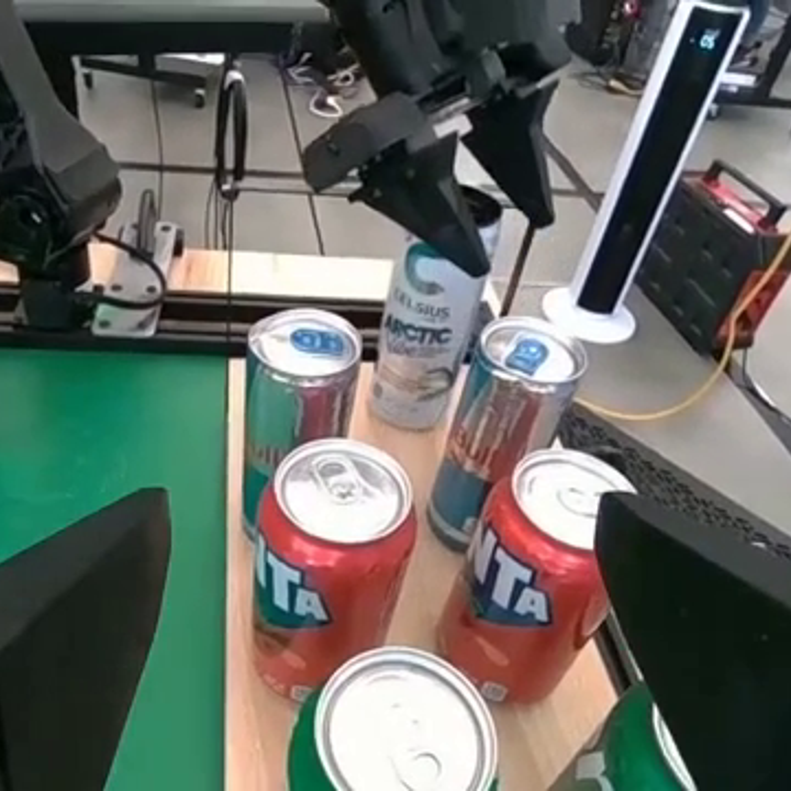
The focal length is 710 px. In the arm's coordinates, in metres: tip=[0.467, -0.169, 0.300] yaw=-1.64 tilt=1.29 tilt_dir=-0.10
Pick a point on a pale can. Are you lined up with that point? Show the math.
Pale can: pixel (420, 332)
Going straight down, the gripper lands: below the image
Gap right in the image: about 0.065 m
Gap up in the image: about 0.290 m
Image right, in the arm's axes = (cos(yaw), sin(yaw)) = (cos(-1.64), sin(-1.64)) = (-0.069, -0.998)
Image up, in the arm's axes = (-sin(yaw), cos(yaw)) = (0.998, -0.069)
Move = gap right * image right + gap up * image up = 0.065 * (-0.069, -0.998) + 0.290 * (0.998, -0.069) = (0.285, -0.085) m
Goal = tip + move = (0.467, -0.169) + (0.285, -0.085) = (0.752, -0.254) m
Distance to move = sqrt(0.285^2 + (-0.085)^2) = 0.297 m
Lined up (within 0.02 m)? 0.297 >= 0.02, so no
